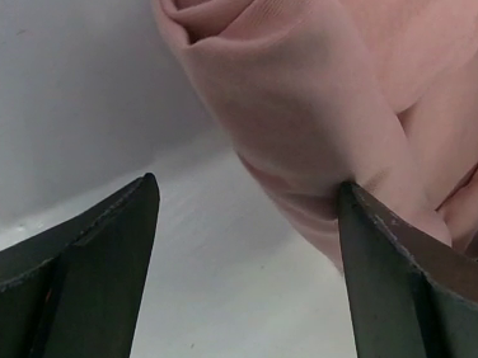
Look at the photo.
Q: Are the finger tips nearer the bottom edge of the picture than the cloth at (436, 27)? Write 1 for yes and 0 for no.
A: 1
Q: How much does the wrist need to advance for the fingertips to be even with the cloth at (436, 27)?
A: 5.8 cm
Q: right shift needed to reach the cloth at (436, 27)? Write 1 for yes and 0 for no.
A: 1
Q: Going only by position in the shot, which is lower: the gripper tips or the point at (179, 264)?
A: the point at (179, 264)
